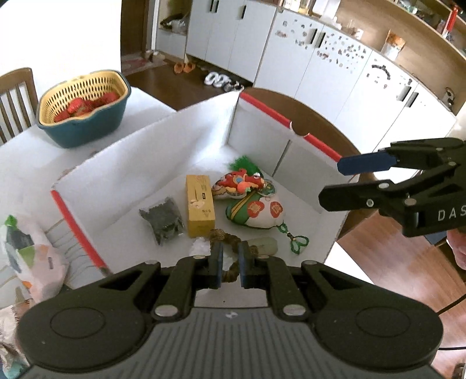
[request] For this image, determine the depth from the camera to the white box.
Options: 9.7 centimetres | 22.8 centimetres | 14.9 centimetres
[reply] 22.8 centimetres
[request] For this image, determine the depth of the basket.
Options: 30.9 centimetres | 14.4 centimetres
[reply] 30.9 centimetres
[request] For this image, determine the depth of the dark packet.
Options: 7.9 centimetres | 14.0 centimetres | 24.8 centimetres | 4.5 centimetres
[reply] 24.8 centimetres
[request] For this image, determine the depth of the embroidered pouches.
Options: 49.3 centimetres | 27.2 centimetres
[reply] 27.2 centimetres
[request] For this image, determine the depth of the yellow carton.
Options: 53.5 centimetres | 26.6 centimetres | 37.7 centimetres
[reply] 26.6 centimetres
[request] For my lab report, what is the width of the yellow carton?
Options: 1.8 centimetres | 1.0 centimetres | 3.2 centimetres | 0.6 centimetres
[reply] 3.2 centimetres
